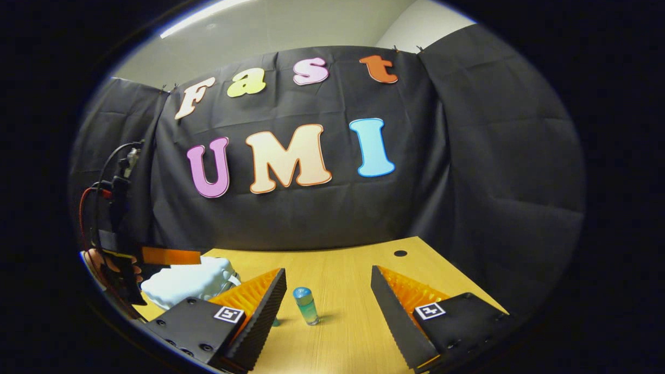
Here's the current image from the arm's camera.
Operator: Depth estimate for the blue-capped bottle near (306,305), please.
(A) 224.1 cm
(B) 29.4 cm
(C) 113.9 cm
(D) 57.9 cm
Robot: (B)
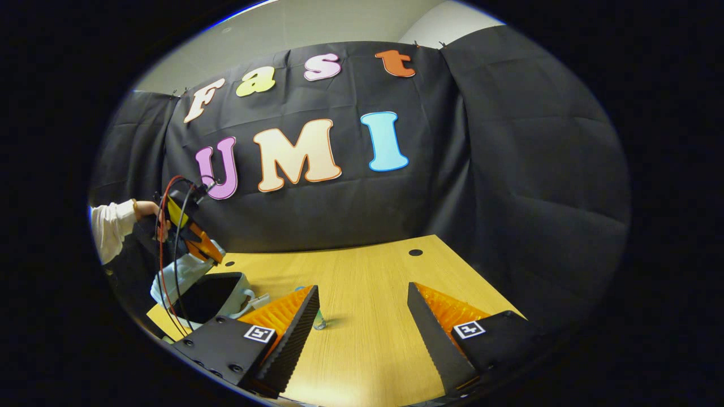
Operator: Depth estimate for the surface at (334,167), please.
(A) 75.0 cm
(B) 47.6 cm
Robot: (A)
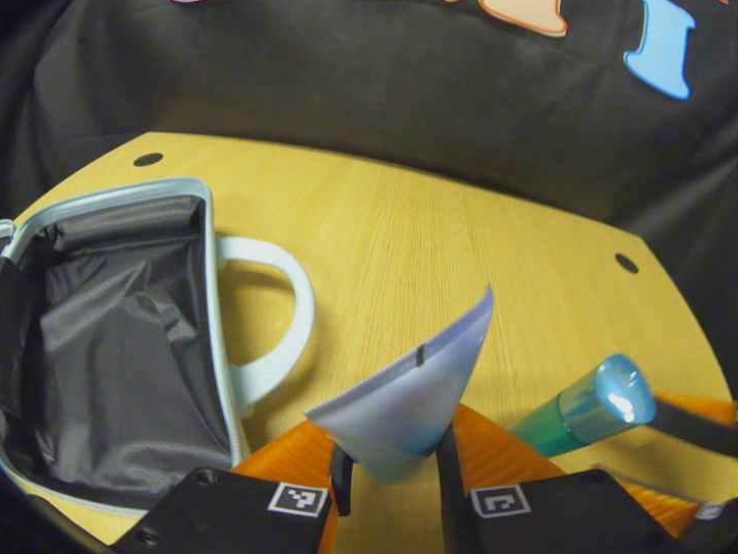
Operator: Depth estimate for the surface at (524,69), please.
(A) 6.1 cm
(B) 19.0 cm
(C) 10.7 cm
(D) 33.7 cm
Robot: (D)
